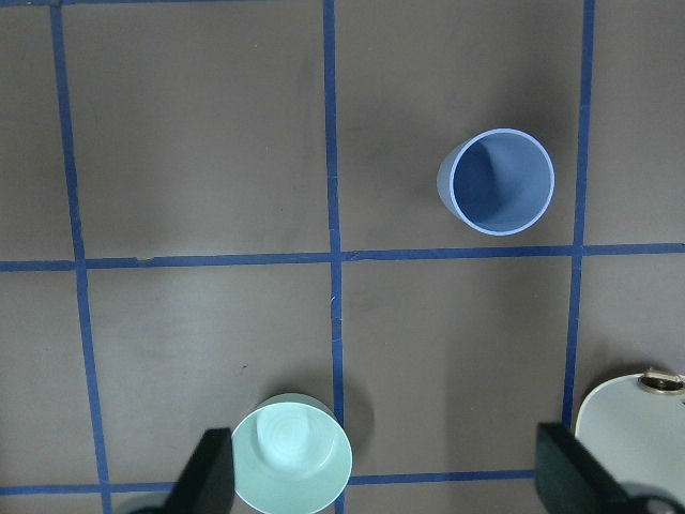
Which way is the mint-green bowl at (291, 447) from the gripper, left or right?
Easy: left.

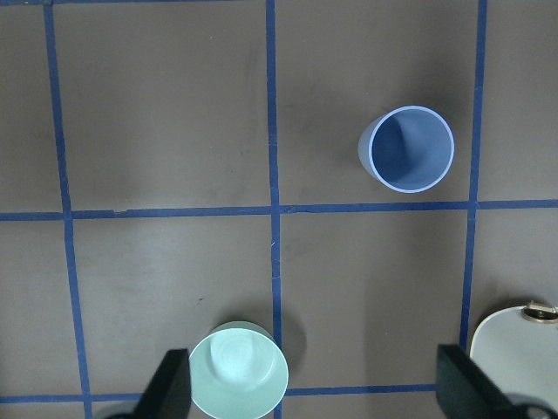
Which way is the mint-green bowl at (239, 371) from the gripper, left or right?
Easy: left.

